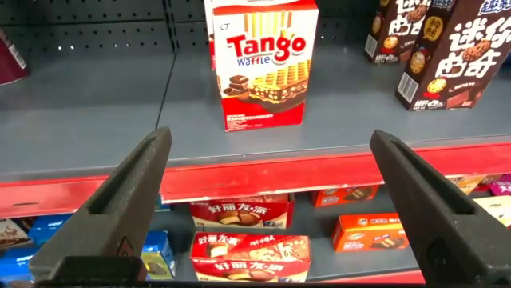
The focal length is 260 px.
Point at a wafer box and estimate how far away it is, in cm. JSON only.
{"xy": [265, 28], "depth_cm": 24.1}
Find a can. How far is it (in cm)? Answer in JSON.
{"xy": [13, 64], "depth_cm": 38.7}
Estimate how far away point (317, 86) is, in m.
0.39
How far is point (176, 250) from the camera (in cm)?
58.6
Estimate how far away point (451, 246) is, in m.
0.07
